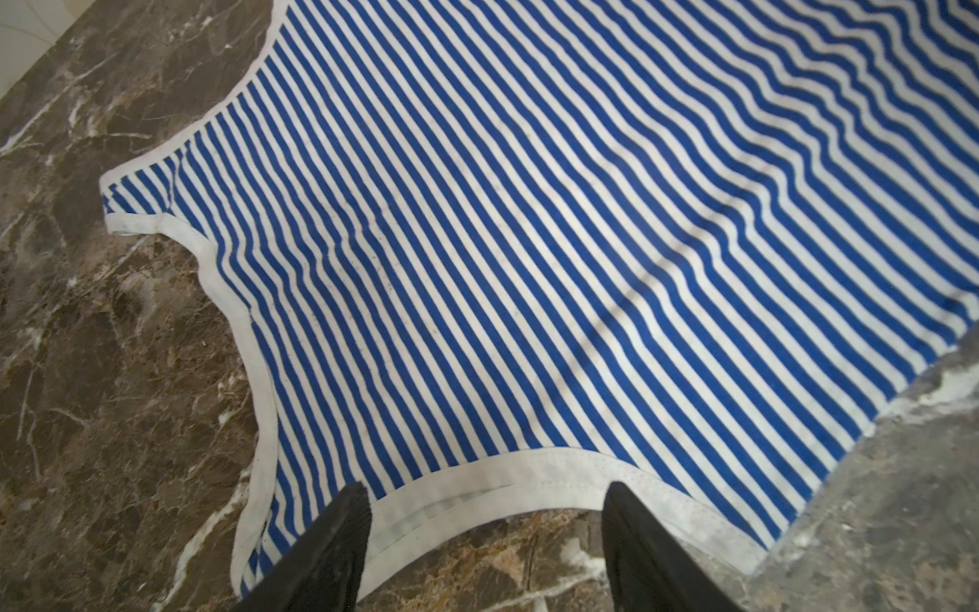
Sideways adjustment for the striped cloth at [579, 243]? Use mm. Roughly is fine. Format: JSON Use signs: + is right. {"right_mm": 46}
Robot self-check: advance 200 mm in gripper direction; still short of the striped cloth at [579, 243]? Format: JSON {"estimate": false}
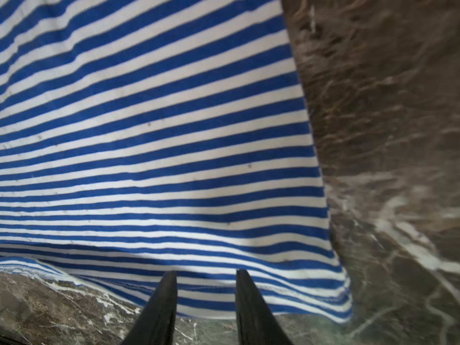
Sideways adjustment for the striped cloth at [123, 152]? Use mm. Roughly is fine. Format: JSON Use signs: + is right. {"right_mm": -49}
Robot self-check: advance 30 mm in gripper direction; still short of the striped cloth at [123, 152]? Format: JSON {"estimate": true}
